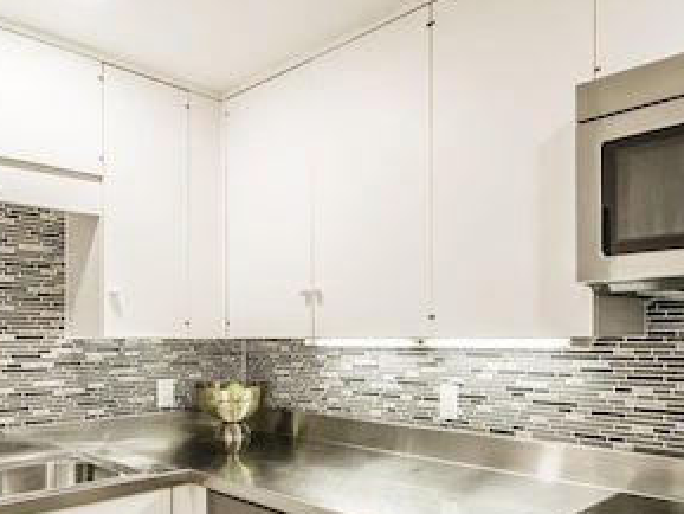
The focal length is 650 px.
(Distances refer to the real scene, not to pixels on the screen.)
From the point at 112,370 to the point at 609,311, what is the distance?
192 centimetres

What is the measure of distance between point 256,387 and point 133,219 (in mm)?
810

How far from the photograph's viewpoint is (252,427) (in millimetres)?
2772

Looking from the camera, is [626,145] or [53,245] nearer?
[626,145]

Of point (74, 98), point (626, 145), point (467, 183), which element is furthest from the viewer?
point (74, 98)

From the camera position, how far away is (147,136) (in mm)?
2522

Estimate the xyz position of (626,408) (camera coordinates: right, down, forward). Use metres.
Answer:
(0.77, 0.41, 1.64)

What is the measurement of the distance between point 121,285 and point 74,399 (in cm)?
50

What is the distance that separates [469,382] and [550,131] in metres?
0.85

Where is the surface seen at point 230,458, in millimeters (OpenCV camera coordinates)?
(-385, 714, 2247)

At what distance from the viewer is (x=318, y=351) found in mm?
2634

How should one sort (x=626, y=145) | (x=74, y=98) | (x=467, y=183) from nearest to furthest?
(x=626, y=145) < (x=467, y=183) < (x=74, y=98)

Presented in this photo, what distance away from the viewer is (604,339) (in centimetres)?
171

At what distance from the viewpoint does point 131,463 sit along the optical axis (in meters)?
2.17

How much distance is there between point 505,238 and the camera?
5.43ft

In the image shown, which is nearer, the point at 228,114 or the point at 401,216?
the point at 401,216

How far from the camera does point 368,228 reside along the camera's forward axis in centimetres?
205

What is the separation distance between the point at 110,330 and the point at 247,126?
917mm

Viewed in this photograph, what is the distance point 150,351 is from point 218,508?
975 mm

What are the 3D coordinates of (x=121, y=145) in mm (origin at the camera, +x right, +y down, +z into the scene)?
(-760, -371, 2444)

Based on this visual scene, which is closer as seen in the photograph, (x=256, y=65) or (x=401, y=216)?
(x=401, y=216)

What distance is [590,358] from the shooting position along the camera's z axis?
68.4 inches

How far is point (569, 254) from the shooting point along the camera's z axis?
1.51 metres
